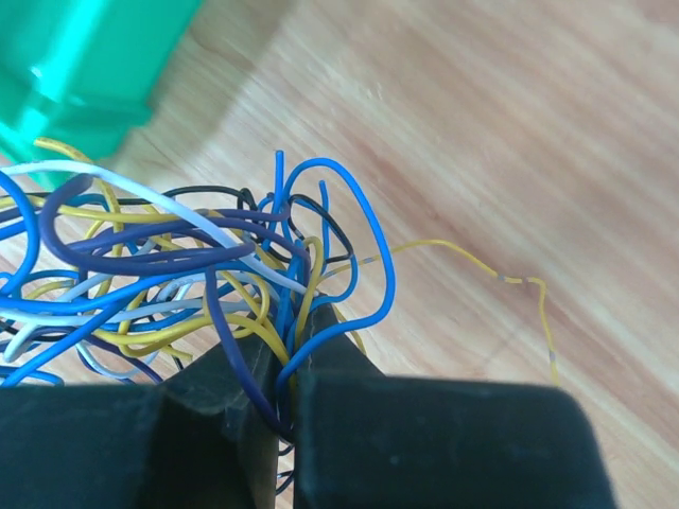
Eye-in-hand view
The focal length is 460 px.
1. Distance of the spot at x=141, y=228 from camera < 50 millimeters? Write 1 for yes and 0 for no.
0
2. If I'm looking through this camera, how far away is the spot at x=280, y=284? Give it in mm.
The camera is 107 millimeters from the spot at x=280, y=284.
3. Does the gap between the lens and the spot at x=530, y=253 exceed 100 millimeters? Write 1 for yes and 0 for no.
1
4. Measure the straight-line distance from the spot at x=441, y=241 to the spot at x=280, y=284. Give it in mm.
approx 143 millimeters
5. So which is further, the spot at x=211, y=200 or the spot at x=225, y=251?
Looks like the spot at x=211, y=200.
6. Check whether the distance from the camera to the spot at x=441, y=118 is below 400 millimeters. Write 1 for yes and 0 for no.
1
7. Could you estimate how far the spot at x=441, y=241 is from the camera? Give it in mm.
The depth is 234 millimeters.
